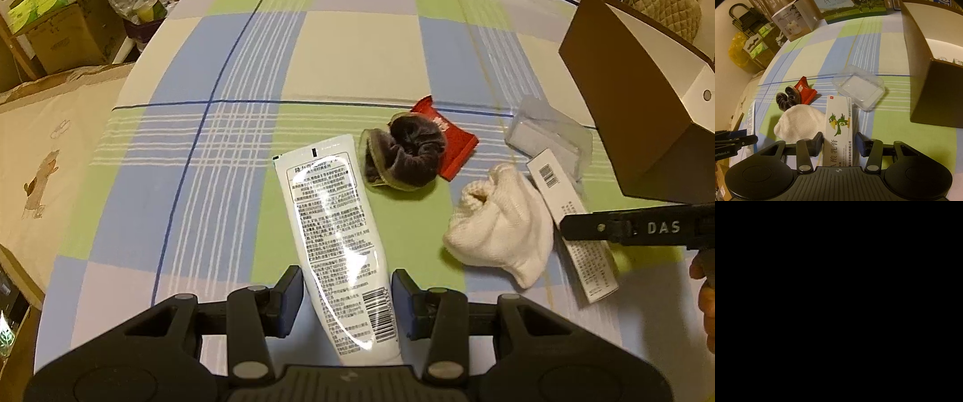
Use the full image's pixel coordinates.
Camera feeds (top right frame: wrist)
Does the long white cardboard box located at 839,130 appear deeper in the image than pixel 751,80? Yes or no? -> No.
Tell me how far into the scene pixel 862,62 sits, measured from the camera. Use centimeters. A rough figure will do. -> Roughly 24 centimeters from the viewpoint.
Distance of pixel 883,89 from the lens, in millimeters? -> Looks like 193 millimeters.
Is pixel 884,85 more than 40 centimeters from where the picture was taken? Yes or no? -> No.
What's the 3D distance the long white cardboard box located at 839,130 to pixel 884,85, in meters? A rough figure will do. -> Looks like 0.11 meters.
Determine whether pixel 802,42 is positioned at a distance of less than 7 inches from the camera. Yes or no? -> No.
